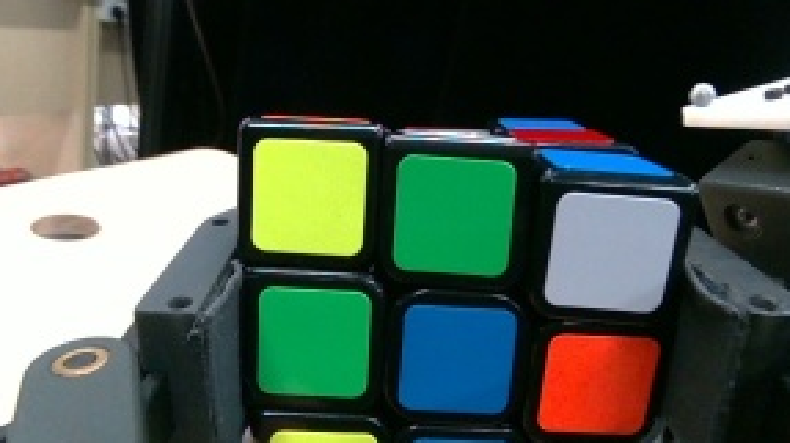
Q1. Set the gripper width for the puzzle cube near x=309, y=158: how wide is it?
(A) 6.2 cm
(B) 1.9 cm
(C) 11.4 cm
(D) 3.4 cm
A1. B

Q2. Find the depth of the puzzle cube near x=309, y=158.
(A) 8.1 cm
(B) 16.1 cm
A2. A

